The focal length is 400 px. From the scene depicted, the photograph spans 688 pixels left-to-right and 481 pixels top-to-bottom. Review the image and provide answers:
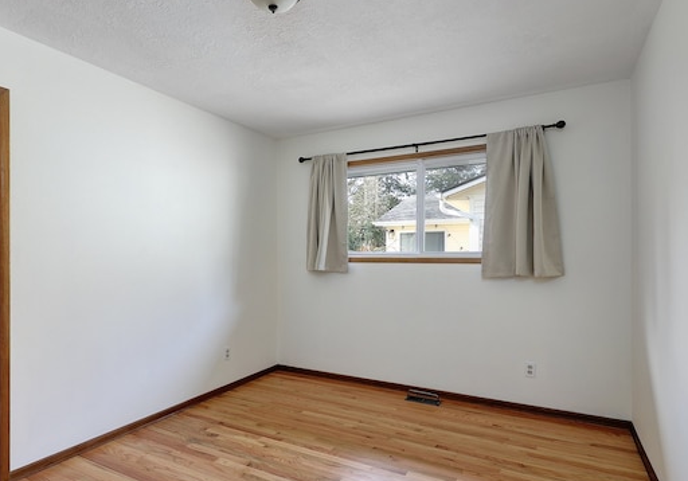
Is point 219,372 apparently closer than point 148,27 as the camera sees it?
No

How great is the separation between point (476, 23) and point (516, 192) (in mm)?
1462

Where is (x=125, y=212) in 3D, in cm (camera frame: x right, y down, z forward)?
(-159, -20, 281)

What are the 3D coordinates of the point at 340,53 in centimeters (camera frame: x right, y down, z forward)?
(-3, -118, 260)

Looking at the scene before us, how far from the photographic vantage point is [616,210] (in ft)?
10.2

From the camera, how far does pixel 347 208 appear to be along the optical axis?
13.4 feet

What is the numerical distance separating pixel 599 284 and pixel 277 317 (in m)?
3.03

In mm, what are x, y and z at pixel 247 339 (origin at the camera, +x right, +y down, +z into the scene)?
(-995, 1018, 3978)

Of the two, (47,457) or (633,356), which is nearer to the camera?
(47,457)

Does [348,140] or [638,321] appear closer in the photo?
[638,321]

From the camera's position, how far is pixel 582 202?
321 cm

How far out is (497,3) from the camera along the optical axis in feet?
7.01

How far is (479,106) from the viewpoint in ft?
11.7

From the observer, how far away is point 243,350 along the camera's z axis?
3.92 metres

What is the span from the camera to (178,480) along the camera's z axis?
2140 millimetres

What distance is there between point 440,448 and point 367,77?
8.62 ft

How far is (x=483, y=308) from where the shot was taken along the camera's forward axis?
3.48 metres

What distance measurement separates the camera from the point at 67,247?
7.92ft

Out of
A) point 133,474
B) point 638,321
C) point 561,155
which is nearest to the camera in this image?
point 133,474

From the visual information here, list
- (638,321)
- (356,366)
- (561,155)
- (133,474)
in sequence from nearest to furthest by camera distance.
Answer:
1. (133,474)
2. (638,321)
3. (561,155)
4. (356,366)

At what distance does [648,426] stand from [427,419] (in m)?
1.35

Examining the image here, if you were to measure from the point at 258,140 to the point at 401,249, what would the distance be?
1893 millimetres

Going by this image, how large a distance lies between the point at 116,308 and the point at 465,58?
2.92 m
